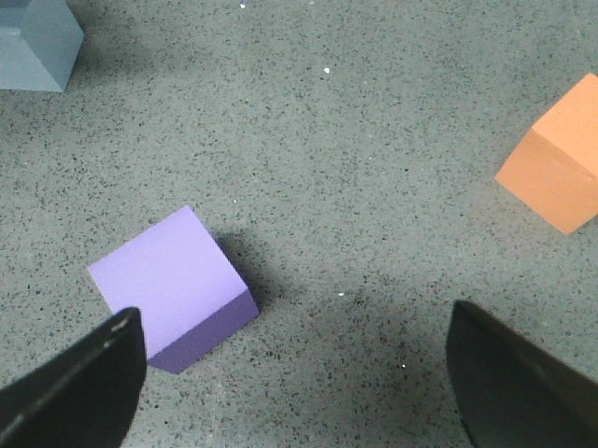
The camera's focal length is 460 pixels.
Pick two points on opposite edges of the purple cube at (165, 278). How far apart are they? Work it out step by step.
Real size ≈ 7.9 cm
Opposite edges: (136, 236), (213, 347)
Size in the image = sqrt((213 - 136)^2 + (347 - 236)^2) = 135 px
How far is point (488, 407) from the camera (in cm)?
9.7
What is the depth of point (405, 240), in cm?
30.4
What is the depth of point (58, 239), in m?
0.309
